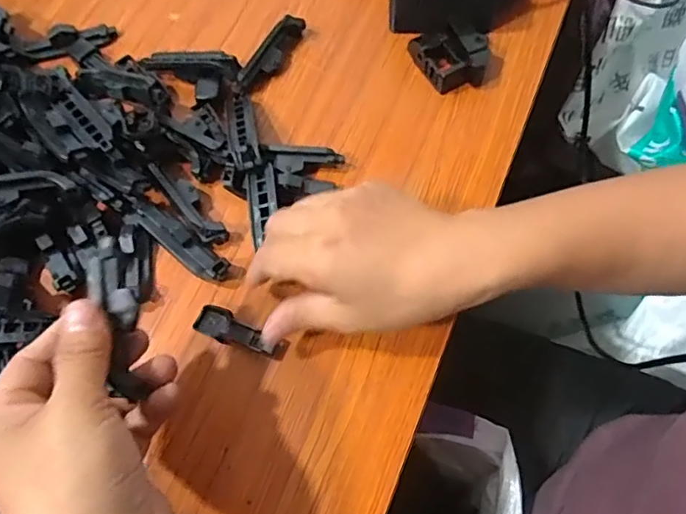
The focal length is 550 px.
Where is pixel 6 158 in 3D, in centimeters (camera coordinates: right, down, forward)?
(-20.1, -5.8, 34.2)

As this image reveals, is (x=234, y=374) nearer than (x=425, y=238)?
No

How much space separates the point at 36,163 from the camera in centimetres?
34.0

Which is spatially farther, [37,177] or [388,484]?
[37,177]

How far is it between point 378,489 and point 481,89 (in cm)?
27.6

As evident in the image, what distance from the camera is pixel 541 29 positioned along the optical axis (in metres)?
0.41

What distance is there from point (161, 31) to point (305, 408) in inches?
11.90

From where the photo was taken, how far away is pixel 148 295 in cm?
34.0

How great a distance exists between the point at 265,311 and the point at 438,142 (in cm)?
16.5

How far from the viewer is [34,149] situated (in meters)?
0.34

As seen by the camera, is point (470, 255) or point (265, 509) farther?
point (265, 509)

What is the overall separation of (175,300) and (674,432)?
0.28 m

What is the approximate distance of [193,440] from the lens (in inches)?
11.79

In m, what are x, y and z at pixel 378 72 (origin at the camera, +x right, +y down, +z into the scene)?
(0.026, -0.134, 0.407)

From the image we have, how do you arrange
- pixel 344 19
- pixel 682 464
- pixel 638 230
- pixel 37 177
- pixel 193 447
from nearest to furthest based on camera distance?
1. pixel 682 464
2. pixel 638 230
3. pixel 193 447
4. pixel 37 177
5. pixel 344 19

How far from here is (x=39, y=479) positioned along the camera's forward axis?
19.3 centimetres

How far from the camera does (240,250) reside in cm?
34.8

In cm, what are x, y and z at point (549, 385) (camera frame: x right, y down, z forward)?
(17.8, 11.1, 45.4)

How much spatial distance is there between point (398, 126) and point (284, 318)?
172 millimetres

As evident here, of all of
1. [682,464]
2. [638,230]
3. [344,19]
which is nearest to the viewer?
[682,464]

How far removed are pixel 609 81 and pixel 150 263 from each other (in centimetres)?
52.5

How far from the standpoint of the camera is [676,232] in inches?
11.03

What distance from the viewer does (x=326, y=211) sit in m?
0.27
